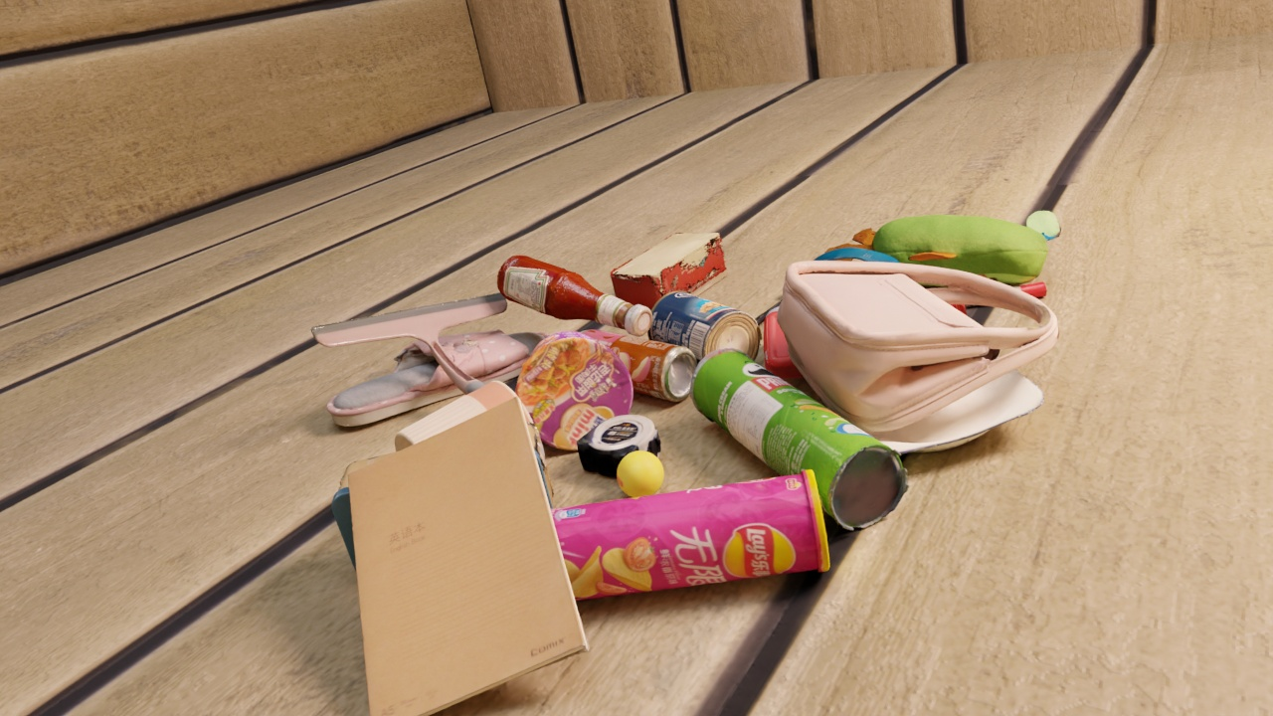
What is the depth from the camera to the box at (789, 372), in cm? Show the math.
Edges: (763, 315), (966, 311)
Real size parallel to the image plane ≈ 21.0 cm
Size in pixels = sqrt((966 - 763)^2 + (315 - 311)^2) = 203 px
Focal length ≈ 910 px
Distance from the camera = focal length * real size / size in pixels = 910 * 21.0 / 203 = 94.1 cm
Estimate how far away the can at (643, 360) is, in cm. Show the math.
Edges: (579, 331), (698, 361)
Real size parallel to the image plane ≈ 13.0 cm
Size in pixels = sqrt((698 - 579)^2 + (361 - 331)^2) = 123 px
Distance from the camera = focal length * real size / size in pixels = 910 * 13.0 / 123 = 96.2 cm
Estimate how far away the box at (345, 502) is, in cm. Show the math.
Edges: (335, 523), (544, 456)
Real size parallel to the image plane ≈ 18.1 cm
Size in pixels = sqrt((544 - 335)^2 + (523 - 456)^2) = 219 px
Distance from the camera = focal length * real size / size in pixels = 910 * 18.1 / 219 = 75.2 cm
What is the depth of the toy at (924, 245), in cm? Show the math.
Edges: (816, 258), (1047, 249)
Real size parallel to the image plane ≈ 26.8 cm
Size in pixels = sqrt((1047 - 816)^2 + (258 - 249)^2) = 231 px
Distance from the camera = focal length * real size / size in pixels = 910 * 26.8 / 231 = 105.6 cm
